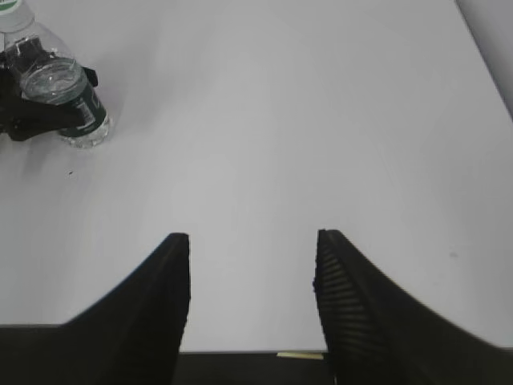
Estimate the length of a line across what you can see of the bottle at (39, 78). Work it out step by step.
Actual size ~ 6.2 cm
Edge pixels: (22, 92), (72, 55)
Size in pixels = sqrt((72 - 22)**2 + (92 - 55)**2) = 62 px
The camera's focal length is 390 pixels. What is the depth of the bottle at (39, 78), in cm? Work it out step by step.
Depth = focal length * actual size / size in pixels = 390 * 6.2 / 62 = 39.0 cm
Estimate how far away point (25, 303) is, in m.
0.38
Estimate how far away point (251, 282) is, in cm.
39.0
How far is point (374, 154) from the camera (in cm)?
47.5
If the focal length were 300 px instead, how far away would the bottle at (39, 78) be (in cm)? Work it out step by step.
Depth = focal length * actual size / size in pixels = 300 * 6.2 / 62 = 30.0 cm
